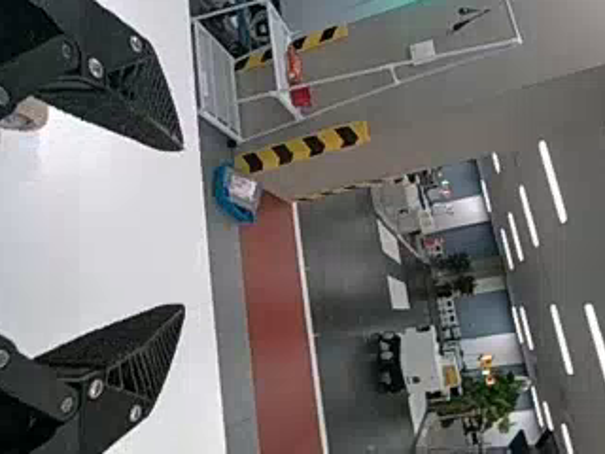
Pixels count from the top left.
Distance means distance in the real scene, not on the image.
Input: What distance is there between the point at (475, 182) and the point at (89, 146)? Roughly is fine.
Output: About 13.44m.
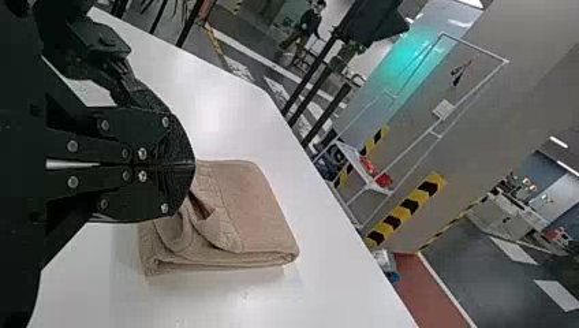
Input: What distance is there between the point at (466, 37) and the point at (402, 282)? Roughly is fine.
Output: About 1.95m.
